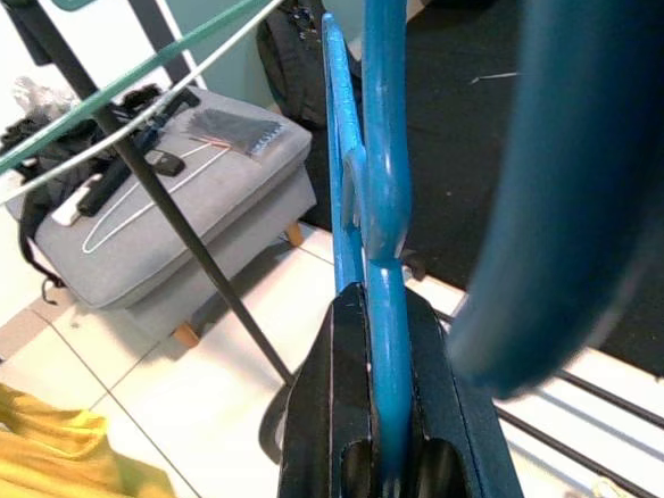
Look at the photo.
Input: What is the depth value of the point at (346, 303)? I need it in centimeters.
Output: 8.7 centimeters.
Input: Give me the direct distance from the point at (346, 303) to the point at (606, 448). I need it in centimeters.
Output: 86.6 centimeters.
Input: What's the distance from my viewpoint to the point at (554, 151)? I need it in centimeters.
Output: 6.3 centimeters.
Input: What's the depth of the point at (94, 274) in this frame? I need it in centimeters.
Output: 83.3 centimeters.
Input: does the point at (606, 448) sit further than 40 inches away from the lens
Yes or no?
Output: No.
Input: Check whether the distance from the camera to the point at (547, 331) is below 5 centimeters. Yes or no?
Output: No.
